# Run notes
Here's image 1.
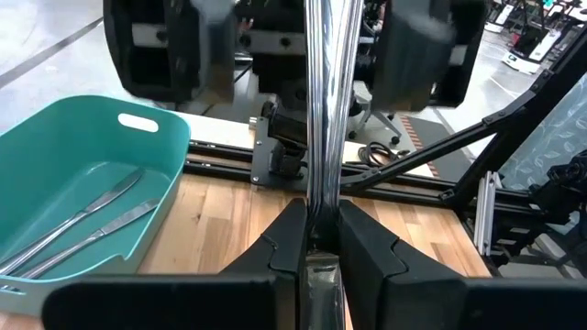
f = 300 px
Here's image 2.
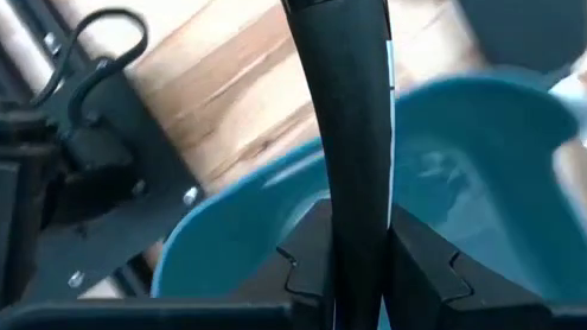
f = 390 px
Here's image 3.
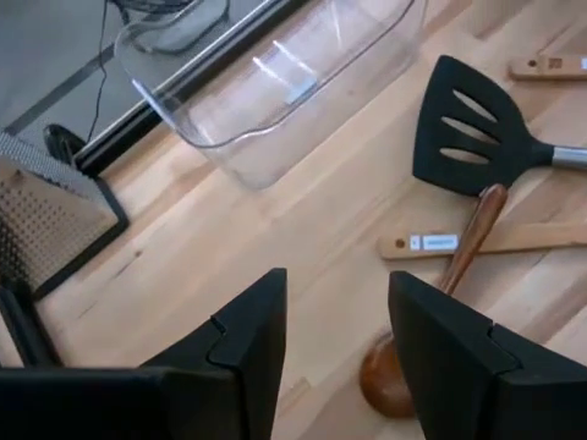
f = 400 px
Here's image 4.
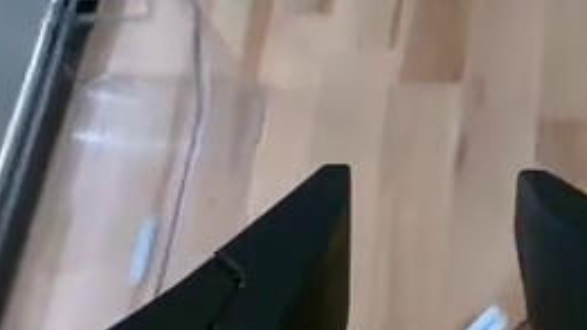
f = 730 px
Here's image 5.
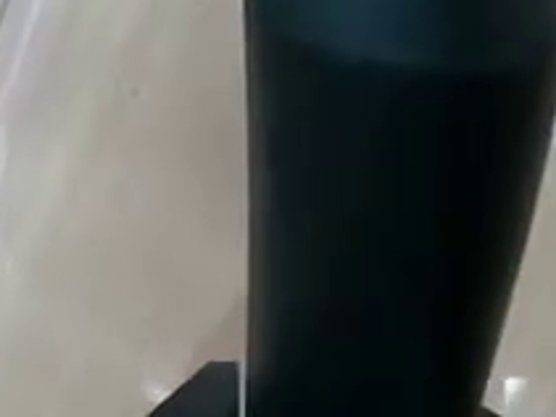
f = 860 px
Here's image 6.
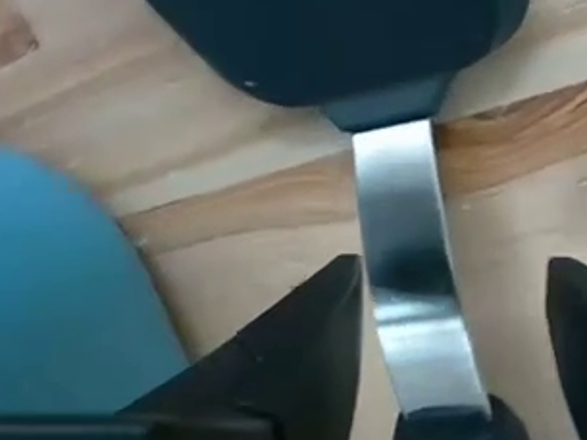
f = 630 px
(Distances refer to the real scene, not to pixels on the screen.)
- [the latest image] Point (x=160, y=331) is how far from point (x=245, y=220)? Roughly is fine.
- 4 cm
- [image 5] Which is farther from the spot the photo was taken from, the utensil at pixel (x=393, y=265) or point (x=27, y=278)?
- point (x=27, y=278)
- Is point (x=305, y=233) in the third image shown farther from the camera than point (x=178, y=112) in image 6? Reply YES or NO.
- YES
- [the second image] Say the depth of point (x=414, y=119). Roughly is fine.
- 23 cm
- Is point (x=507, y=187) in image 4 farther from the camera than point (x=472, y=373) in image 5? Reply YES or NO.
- YES
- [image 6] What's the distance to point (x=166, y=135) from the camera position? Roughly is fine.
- 15 cm
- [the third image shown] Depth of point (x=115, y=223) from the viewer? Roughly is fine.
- 41 cm
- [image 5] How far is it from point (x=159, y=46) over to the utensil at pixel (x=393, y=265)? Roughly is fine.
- 9 cm
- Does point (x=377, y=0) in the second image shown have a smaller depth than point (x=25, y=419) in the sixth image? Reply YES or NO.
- NO
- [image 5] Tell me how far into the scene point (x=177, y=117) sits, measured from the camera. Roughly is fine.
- 14 cm
